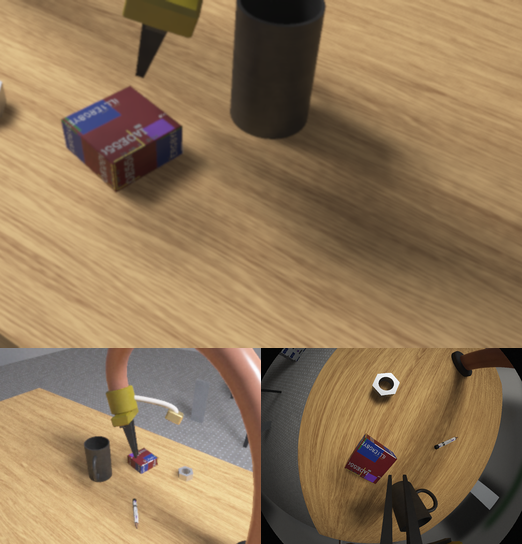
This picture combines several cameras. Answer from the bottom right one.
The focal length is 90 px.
Prompt: Am I, at my fingertips, closer than 6 cm to the box seen at (370, 459)?
Response: yes

Prompt: Measure how far the nut seen at (388, 379) is from the gripper's fingertips.
Response: About 16 cm.

Prompt: Find the depth of the pencil seen at (445, 443).
Response: The depth is 20 cm.

